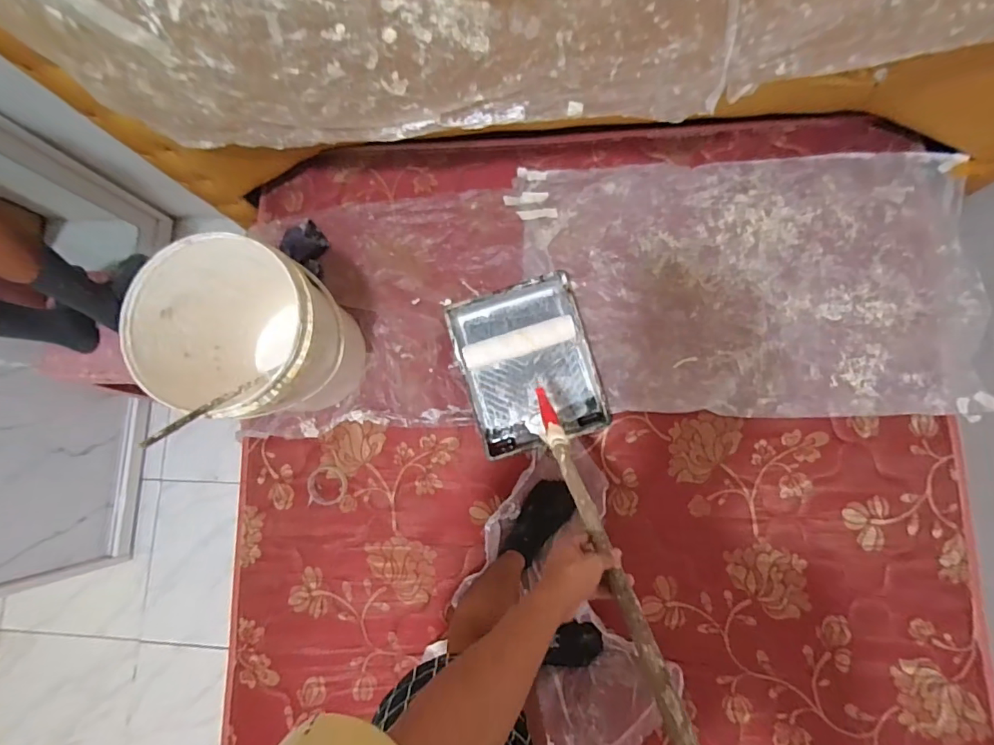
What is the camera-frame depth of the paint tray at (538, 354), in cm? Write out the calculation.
Opposite edges: (529, 279), (578, 435)
True size across the view ≈ 36.1 cm
Size in pixels = √((578 − 529)² + (435 − 279)²) = 164 px
Focal length ≈ 460 px
Depth = focal length × true size ÷ size in pixels = 460 × 36.1 ÷ 164 = 101.3 cm
